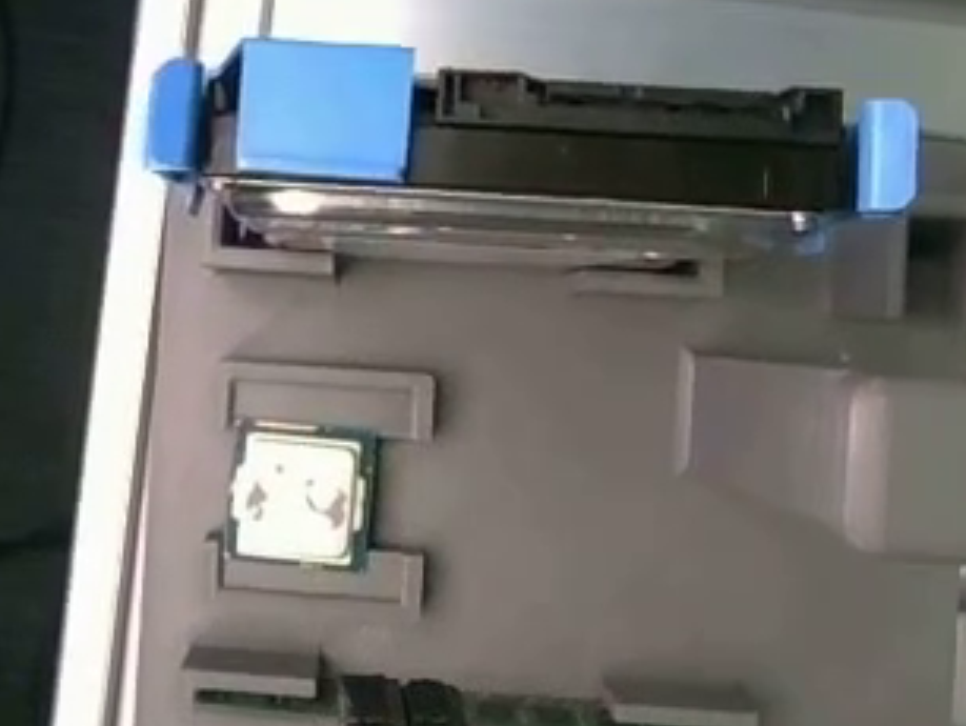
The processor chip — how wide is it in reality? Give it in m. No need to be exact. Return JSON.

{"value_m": 0.04}

